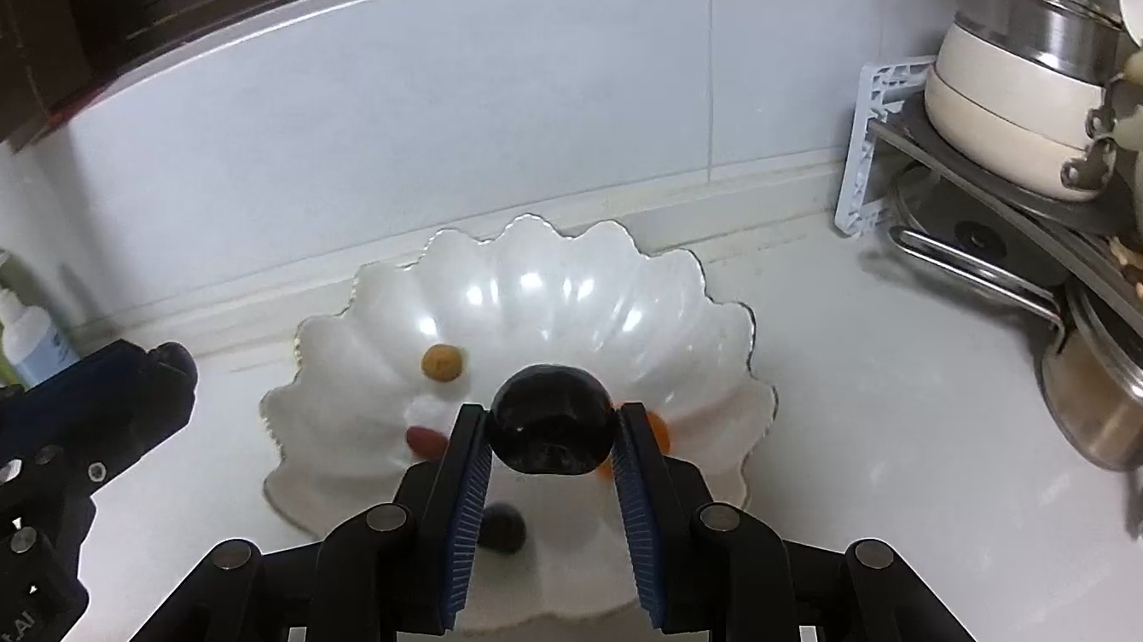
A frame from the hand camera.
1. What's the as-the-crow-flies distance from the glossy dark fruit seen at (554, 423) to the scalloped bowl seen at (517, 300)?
approx. 271 mm
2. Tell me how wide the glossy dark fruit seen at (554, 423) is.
approx. 28 mm
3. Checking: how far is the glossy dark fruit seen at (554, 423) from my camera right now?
approx. 111 mm
